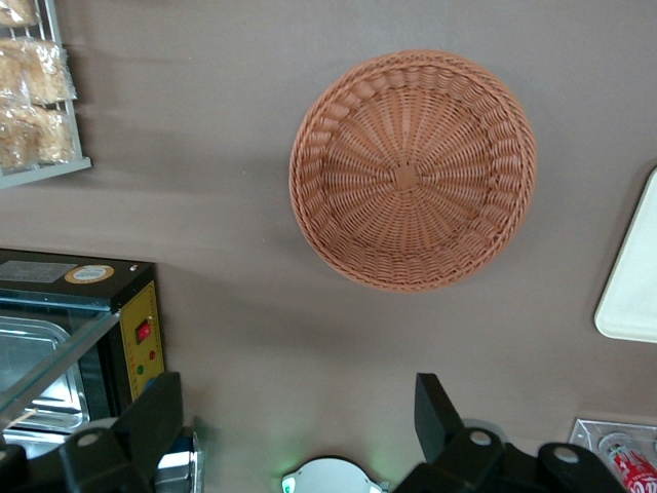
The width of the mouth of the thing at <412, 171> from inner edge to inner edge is 27.6 centimetres.
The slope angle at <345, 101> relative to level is 60°.
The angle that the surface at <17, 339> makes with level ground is 4°.
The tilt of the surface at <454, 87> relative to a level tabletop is 64°.
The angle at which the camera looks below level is 68°.
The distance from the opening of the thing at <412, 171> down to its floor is 4.3 centimetres.
